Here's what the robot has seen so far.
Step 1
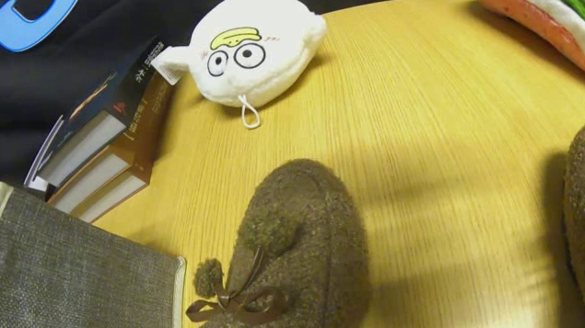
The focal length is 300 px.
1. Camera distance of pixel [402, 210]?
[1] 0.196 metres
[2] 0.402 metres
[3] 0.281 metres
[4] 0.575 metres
1
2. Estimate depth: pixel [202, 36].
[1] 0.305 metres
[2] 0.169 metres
1
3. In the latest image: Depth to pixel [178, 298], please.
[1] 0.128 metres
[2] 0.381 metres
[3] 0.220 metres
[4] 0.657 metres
3
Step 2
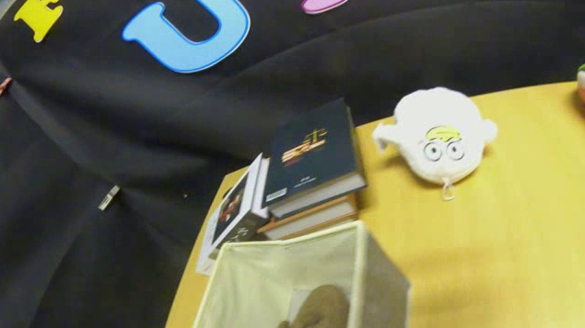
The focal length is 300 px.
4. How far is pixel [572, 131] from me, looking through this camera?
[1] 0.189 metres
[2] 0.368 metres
2
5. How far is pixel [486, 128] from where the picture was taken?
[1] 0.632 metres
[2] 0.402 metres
2
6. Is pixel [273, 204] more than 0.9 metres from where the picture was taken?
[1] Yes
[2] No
2
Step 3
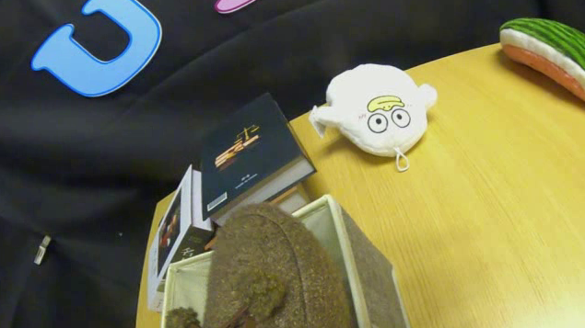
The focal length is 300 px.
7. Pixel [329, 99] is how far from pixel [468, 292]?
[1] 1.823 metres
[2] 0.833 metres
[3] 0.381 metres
3
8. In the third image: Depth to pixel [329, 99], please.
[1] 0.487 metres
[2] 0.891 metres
1
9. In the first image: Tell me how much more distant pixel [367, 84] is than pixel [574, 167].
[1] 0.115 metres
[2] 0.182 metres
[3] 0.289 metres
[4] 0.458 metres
2
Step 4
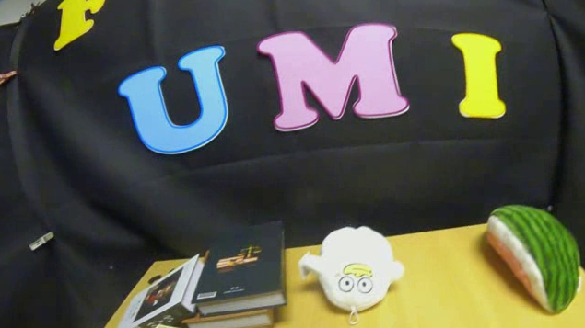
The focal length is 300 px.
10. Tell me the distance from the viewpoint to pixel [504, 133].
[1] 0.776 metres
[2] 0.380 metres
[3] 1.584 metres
1
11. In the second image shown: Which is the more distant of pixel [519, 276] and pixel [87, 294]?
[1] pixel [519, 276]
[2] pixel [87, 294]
2
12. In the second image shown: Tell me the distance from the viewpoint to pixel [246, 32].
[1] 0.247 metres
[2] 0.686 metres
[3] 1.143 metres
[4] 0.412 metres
2
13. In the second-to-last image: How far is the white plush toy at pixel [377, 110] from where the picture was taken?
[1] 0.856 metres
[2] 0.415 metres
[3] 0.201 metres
2
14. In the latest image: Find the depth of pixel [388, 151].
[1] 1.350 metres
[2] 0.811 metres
2
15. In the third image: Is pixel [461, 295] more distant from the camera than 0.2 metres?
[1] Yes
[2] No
1
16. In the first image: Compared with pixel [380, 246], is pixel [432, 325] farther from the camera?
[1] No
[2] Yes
1
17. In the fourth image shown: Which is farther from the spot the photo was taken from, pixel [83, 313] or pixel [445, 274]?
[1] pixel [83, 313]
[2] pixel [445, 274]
1
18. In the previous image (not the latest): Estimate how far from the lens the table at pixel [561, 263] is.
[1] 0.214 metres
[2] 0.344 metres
1
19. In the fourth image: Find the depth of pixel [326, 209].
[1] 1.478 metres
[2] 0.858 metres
2
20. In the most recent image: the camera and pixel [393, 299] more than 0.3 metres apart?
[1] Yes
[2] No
1
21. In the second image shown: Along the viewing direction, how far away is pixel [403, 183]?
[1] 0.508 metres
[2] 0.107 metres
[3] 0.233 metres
1
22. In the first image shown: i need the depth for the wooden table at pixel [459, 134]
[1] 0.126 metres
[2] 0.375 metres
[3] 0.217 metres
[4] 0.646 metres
3
